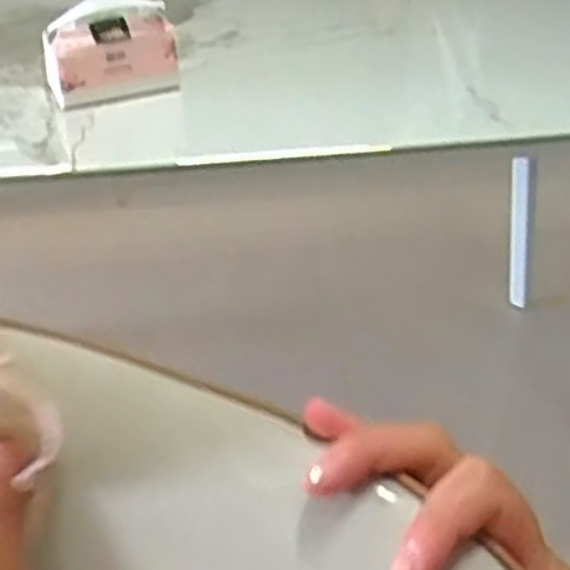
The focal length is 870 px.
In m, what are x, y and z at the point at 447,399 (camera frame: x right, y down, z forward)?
(0.309, 0.217, 1.707)

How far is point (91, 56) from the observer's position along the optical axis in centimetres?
95.8

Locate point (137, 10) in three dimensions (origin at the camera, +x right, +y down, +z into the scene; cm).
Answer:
(-17.0, -31.7, 98.3)

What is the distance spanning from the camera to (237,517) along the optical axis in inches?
13.21

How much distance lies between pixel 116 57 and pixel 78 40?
0.150 ft

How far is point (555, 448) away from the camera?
168.9 cm

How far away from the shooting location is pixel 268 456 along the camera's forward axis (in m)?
0.341

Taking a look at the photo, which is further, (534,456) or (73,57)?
(534,456)

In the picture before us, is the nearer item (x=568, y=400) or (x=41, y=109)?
(x=41, y=109)

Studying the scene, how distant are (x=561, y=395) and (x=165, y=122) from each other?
1.033 m

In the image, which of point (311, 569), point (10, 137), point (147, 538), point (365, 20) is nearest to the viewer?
point (311, 569)

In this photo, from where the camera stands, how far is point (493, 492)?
0.996 feet

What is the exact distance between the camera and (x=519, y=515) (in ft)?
1.008

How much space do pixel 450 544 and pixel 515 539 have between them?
25 mm

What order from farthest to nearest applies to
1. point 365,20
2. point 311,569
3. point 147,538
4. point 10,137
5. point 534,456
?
point 534,456 → point 365,20 → point 10,137 → point 147,538 → point 311,569

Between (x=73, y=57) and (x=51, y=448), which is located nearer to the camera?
(x=51, y=448)

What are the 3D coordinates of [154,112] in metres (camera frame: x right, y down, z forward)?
(-0.156, -0.207, 1.027)

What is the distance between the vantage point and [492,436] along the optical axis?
1708 mm

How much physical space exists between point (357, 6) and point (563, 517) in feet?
3.259

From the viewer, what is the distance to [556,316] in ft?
5.997

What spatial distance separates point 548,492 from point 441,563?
4.823 feet

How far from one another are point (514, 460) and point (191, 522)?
1.434 metres

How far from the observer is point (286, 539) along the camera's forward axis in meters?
0.323
